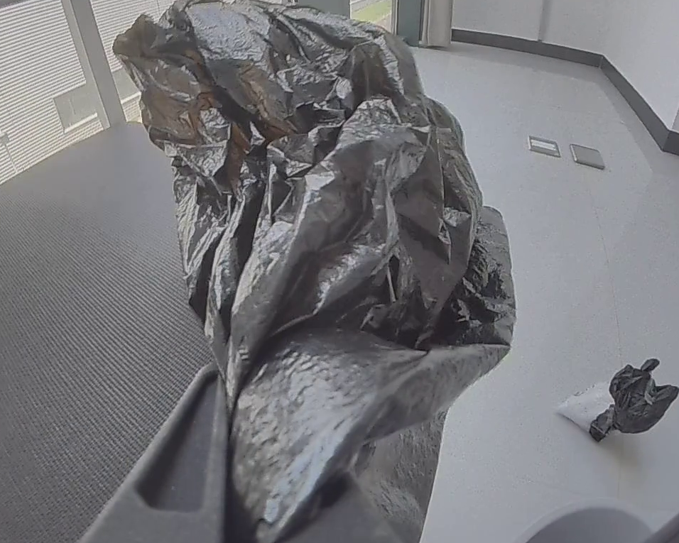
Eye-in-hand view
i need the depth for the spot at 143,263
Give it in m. 0.19 m.
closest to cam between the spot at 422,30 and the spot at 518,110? The spot at 518,110.
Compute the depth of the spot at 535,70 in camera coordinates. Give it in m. 1.91 m.
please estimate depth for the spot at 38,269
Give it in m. 0.17 m.
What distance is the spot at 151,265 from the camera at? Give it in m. 0.19 m.
